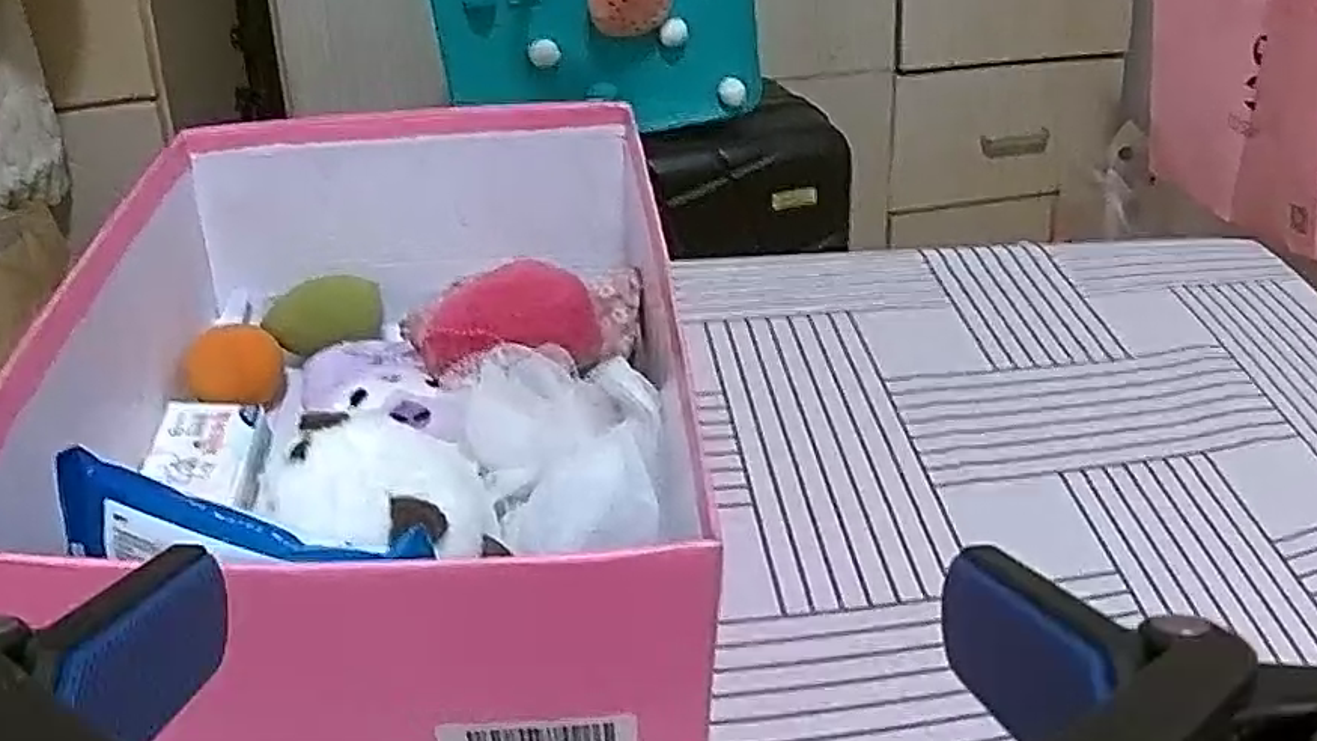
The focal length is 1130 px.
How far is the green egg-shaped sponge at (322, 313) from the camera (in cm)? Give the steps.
Real size ≈ 5.3 cm
Opposite edges: (269, 331), (380, 295)
Size in the image = √((380 - 269)² + (331 - 295)²) = 117 px
Distance from the camera = focal length · real size / size in the image = 1130 · 5.3 / 117 = 51.2 cm
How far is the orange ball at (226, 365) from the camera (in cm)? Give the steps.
Real size ≈ 4.4 cm
Opposite edges: (182, 365), (285, 365)
Size in the image = 285 - 182 = 103 px
Distance from the camera = focal length · real size / size in the image = 1130 · 4.4 / 103 = 48.3 cm
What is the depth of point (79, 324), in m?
0.36
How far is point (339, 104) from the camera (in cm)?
117.9
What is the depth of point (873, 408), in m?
0.46
